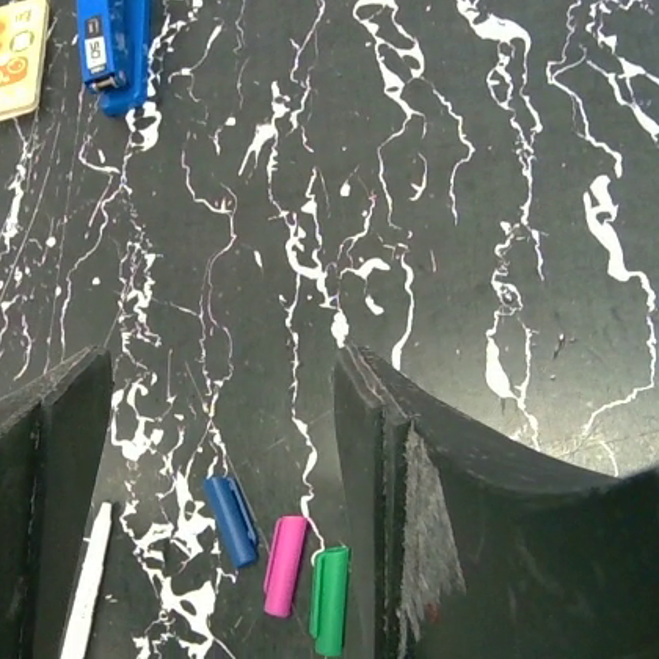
In this view, is the green cap @ x=328, y=597 located to the left of the fingertips?
Answer:
no
Gripper fingertips to the blue cap @ x=239, y=534, straight line: more than 200 mm?
Answer:
no
Relative to the purple cap @ x=291, y=529, is the gripper positioned on the left or the right in this image?
Answer:
left
Does forward motion of 20 mm put the gripper's fingertips on the far side of the point level with the purple cap @ x=291, y=529?
Answer:
yes
